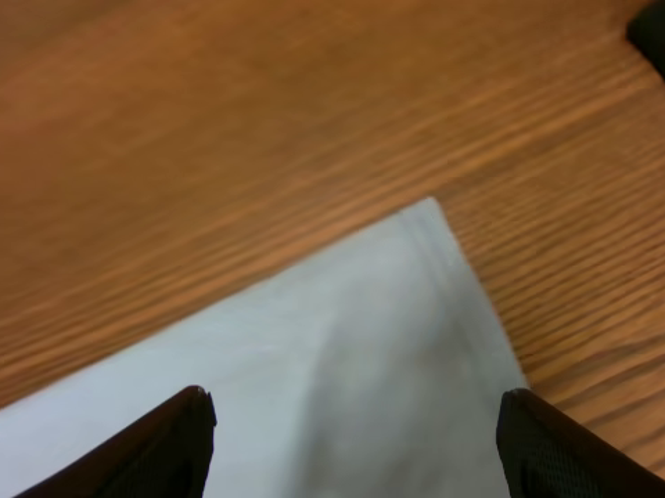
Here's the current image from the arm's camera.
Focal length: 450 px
Q: How far back is the spot at pixel (x=10, y=437) relative to the spot at pixel (x=130, y=432), as seen by the camera in inches?
A: 4.9 inches
Q: What is the distance between the camera and the spot at pixel (x=387, y=64) in inches?
A: 7.9 inches
Q: How far is the spot at pixel (x=324, y=35) from where the picture was taken in inches?
A: 8.2 inches
Q: How far away does the spot at pixel (x=434, y=305) sit from the point where this was shot in inches?
A: 6.9 inches
Q: Tell me the distance from the camera to the spot at pixel (x=229, y=255). Answer in inches.
A: 7.6 inches
